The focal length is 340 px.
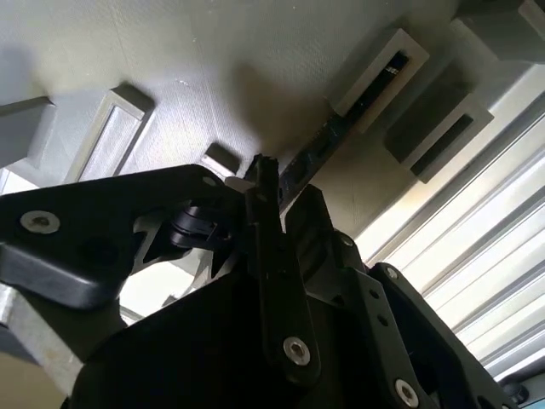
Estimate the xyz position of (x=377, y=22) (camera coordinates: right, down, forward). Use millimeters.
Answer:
(42, -72, 133)

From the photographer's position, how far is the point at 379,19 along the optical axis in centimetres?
13.3

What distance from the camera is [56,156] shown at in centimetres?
16.4

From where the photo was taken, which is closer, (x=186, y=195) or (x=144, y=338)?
(x=144, y=338)

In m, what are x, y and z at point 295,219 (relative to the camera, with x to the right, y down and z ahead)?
(0.010, 0.006, 0.141)

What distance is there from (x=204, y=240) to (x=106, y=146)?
0.080 metres

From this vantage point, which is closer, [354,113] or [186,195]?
[186,195]

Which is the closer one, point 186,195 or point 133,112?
point 186,195

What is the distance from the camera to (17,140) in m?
0.148

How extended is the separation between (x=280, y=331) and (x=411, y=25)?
130 millimetres

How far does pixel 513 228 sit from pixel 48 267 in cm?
21.0

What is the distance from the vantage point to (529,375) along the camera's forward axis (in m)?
0.232

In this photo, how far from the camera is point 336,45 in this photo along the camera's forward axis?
5.41 inches

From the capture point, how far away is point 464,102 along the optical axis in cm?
12.5

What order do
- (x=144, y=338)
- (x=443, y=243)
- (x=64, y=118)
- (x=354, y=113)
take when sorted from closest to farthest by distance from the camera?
(x=144, y=338), (x=354, y=113), (x=64, y=118), (x=443, y=243)

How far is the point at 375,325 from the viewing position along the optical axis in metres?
0.076

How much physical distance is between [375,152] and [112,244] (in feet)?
0.404

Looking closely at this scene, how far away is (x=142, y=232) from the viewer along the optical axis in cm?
9.0

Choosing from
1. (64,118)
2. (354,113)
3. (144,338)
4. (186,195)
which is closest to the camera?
(144,338)

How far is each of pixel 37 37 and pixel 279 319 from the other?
0.508 ft

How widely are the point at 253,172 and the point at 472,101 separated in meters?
0.090

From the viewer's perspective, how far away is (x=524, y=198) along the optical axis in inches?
6.80

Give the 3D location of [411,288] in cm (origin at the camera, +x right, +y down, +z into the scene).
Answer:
(4.4, 2.7, 10.6)
